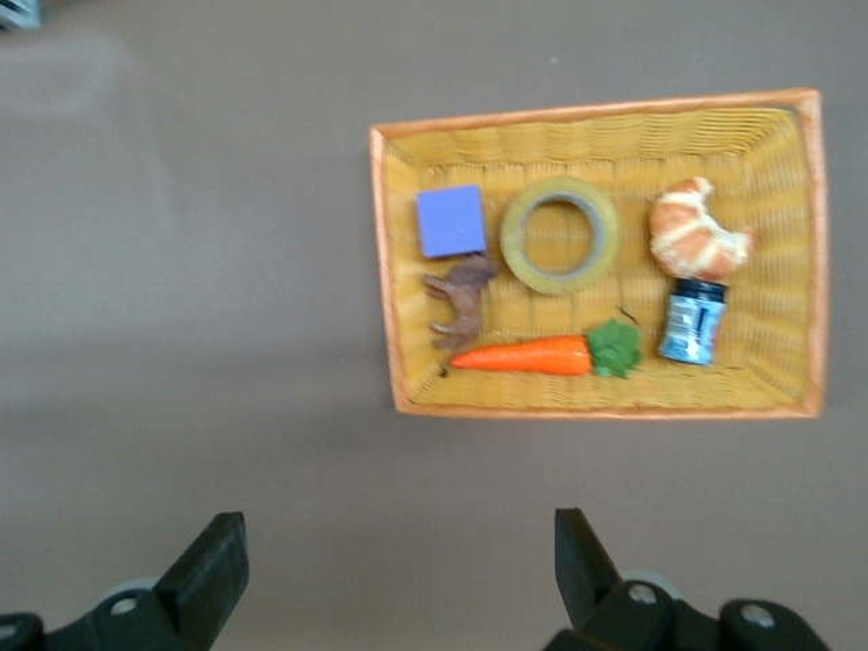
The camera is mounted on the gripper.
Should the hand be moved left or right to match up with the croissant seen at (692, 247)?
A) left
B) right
B
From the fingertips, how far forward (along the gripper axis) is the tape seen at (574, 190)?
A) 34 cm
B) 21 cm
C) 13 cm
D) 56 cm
A
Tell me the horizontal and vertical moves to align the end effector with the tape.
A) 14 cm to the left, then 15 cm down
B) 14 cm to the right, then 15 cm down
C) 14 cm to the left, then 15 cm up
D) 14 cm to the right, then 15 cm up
D
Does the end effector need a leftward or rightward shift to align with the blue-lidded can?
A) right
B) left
A
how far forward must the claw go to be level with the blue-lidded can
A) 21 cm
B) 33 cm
B
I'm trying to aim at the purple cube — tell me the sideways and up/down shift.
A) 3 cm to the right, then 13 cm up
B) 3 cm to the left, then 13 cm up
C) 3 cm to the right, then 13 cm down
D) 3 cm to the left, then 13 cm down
A
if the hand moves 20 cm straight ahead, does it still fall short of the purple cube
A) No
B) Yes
B
